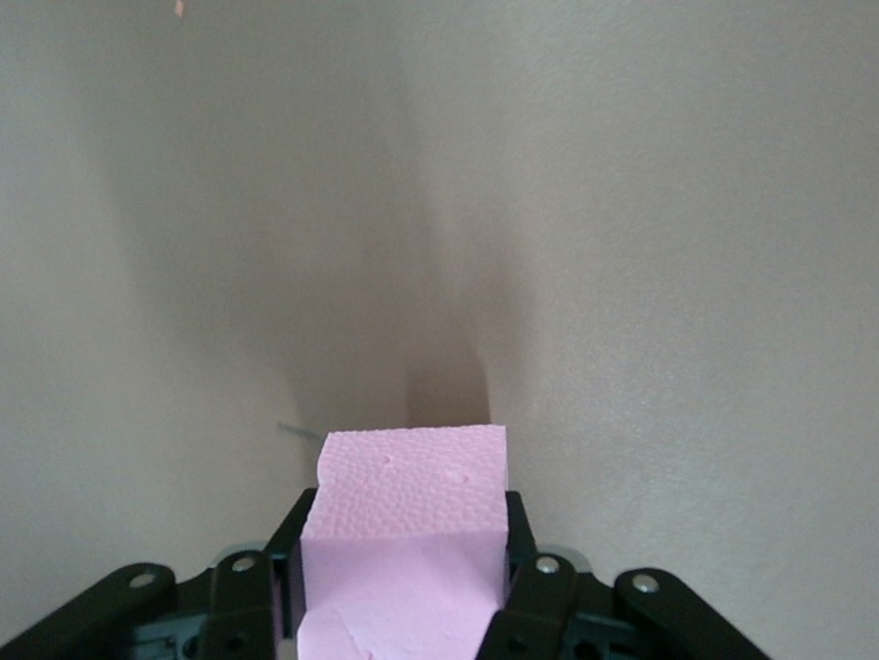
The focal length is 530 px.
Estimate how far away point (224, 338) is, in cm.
19.9
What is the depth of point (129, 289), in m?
0.199
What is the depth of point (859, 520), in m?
0.190
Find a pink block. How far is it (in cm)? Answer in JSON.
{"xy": [404, 535], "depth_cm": 12.6}
